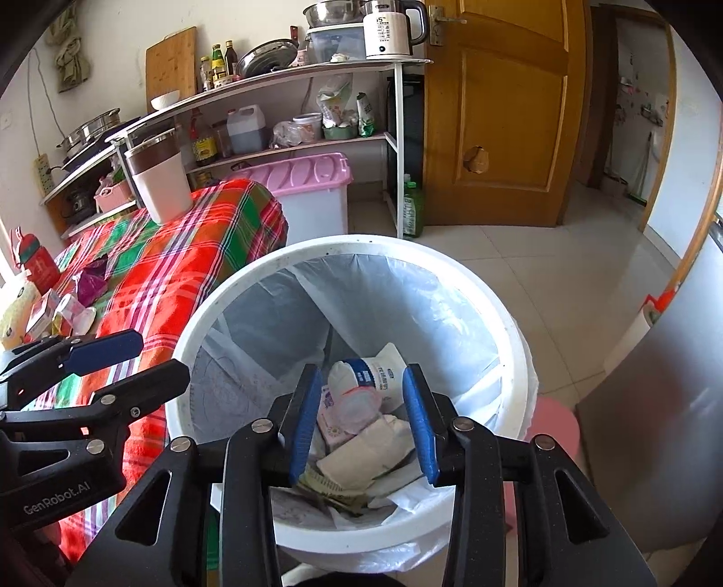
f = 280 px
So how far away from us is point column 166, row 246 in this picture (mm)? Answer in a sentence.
Seen from the camera, point column 166, row 246 lies at a depth of 283 millimeters.
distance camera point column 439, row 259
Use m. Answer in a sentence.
The depth of point column 439, row 259 is 0.221 meters.
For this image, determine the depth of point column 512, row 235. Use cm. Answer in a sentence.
Point column 512, row 235 lies at roughly 113.2 centimeters from the camera.
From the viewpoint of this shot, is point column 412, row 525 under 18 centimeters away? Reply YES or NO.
YES
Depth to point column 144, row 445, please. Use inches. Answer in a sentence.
In this image, the depth of point column 144, row 445 is roughly 4.8 inches.
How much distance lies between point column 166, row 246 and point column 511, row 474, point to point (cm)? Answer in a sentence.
As the crow flies, point column 166, row 246 to point column 511, row 474 is 38.2 centimeters.
